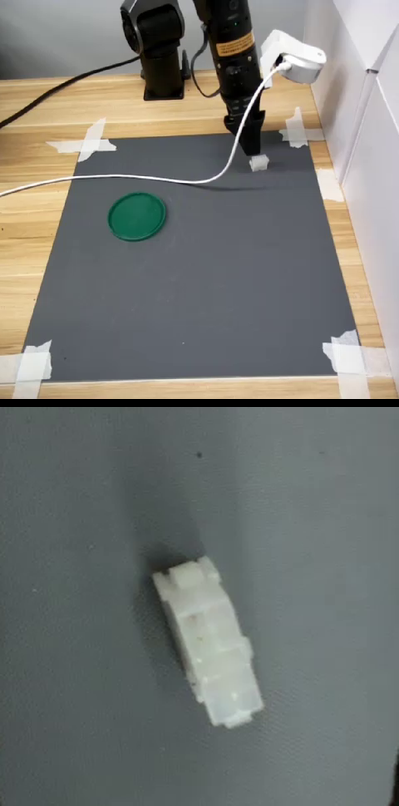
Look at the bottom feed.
### I'm trying to tell which is farther from the camera, the surface at (123, 677) or the white terminal located at (208, 644).
1) the surface at (123, 677) 2) the white terminal located at (208, 644)
1

### What is the depth value of the surface at (45, 796)?
1) 0.17 meters 2) 0.27 meters
1

### is the surface at (351, 543) closer than 0.079 meters to the camera
1) Yes 2) No
2

### Report the depth value at the surface at (155, 652).
1) 0.16 meters 2) 0.23 meters
1

### Estimate how far from the lens the surface at (338, 702) is.
1) 0.10 meters 2) 0.17 meters
2

